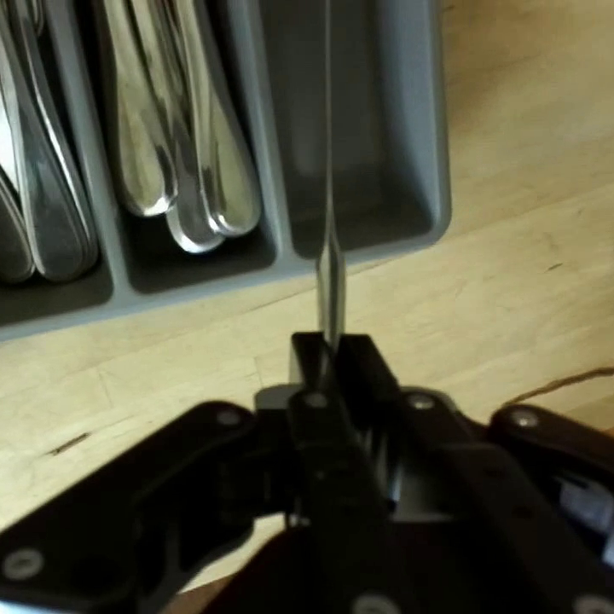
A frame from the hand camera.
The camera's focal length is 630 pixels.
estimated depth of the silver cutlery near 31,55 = 224 mm
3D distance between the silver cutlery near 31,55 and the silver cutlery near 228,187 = 85 mm
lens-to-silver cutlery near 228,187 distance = 236 mm
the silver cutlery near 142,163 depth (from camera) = 228 mm
